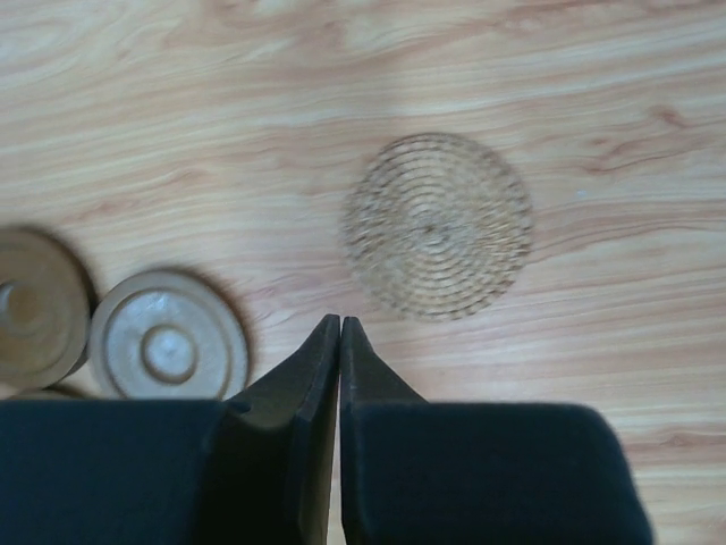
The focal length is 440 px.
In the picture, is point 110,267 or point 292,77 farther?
point 110,267

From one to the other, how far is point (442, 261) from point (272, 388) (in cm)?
18.3

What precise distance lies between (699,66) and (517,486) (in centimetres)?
28.4

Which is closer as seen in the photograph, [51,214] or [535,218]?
[535,218]

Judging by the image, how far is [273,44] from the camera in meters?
0.256

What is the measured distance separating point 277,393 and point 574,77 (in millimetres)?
238

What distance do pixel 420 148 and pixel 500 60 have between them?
0.209ft

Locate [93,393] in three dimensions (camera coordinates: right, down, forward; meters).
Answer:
(-0.186, 0.086, 0.305)

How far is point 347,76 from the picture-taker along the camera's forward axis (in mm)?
253

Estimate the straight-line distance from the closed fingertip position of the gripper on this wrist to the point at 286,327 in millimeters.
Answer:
136

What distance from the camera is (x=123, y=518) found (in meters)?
0.028

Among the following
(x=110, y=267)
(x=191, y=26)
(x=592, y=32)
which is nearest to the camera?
(x=592, y=32)

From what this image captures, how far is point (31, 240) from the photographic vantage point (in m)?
0.285

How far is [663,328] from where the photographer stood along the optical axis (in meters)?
0.246

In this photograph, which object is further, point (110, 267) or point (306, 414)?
point (110, 267)

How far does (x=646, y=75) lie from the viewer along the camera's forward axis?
0.757 ft

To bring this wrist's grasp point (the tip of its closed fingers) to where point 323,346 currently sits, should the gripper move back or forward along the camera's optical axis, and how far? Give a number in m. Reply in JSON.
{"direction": "back", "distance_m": 0.038}

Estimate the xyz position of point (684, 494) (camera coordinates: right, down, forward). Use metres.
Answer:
(0.190, 0.131, 0.256)

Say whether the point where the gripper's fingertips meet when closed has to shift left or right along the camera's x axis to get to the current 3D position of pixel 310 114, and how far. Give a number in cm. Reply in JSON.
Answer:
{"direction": "left", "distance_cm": 2.3}

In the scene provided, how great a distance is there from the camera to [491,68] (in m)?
0.241

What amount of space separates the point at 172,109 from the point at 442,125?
0.164 meters

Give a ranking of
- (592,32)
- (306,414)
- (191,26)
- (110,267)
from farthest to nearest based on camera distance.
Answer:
1. (110,267)
2. (191,26)
3. (592,32)
4. (306,414)

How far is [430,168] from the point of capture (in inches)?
9.76

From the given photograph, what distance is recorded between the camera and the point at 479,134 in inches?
9.69

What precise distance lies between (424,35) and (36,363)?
1.064 ft

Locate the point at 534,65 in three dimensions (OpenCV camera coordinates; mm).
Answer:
(95, -111, 238)

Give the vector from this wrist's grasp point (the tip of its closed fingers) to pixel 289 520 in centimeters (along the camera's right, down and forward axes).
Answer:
(-0.3, 1.6, -8.8)
